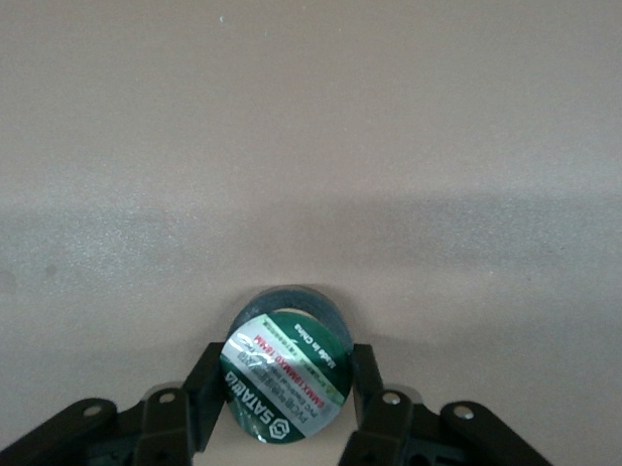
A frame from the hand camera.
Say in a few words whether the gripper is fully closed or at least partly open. At least partly open
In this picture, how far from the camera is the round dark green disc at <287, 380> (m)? 0.136
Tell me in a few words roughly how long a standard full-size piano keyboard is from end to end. About 1.2 metres
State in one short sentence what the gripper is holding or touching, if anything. The gripper is holding a round object with a green and white printed label on its end.
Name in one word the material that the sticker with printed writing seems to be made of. Paper
